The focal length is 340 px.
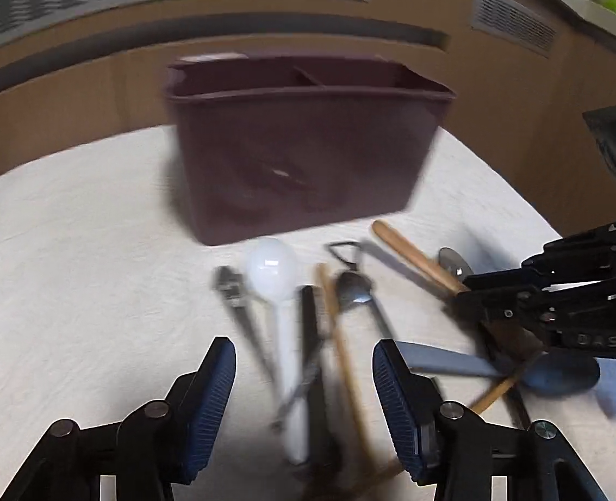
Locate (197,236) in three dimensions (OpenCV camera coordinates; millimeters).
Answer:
(-77, -10, 224)

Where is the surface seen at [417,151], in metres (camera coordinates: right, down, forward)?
(0.083, -0.075, 0.237)

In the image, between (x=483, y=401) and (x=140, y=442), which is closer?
(x=140, y=442)

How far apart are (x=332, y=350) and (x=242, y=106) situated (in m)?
0.14

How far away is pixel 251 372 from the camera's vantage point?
6.50 inches

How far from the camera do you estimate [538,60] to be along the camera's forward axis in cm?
49.9

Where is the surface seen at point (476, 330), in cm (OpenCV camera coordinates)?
(11.0, 5.2, 19.4)

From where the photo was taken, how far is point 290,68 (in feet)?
0.76

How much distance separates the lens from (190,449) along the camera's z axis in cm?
6.3

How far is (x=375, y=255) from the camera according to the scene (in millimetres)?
231

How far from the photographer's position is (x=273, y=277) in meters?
0.21

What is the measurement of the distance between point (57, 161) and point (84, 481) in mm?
359

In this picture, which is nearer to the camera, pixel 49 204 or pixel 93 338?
pixel 93 338

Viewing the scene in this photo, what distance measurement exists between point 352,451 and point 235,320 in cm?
9.6

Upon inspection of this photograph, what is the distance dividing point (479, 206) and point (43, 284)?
14.55 inches

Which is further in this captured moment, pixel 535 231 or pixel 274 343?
pixel 535 231

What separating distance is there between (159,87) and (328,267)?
0.945 ft

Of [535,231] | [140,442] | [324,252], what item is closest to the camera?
[140,442]

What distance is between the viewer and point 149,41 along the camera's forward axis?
0.28 metres

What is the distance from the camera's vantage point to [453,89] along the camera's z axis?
0.49 meters

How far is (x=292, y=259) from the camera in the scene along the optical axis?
22.1cm

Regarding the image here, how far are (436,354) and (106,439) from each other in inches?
6.48

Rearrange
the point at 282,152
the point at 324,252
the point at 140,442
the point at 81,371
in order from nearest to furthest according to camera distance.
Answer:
the point at 140,442 < the point at 81,371 < the point at 282,152 < the point at 324,252
